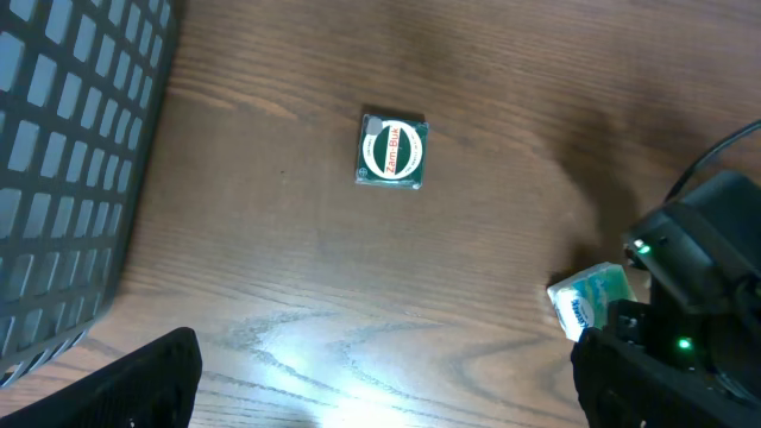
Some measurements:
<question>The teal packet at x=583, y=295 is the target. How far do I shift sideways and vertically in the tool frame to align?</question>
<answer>18.8cm to the right and 15.5cm down</answer>
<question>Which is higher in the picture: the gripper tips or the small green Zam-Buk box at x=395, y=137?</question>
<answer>the small green Zam-Buk box at x=395, y=137</answer>
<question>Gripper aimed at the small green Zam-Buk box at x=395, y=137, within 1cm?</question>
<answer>no</answer>
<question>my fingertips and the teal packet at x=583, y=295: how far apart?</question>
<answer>32.9cm</answer>
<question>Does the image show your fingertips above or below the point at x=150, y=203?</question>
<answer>below</answer>
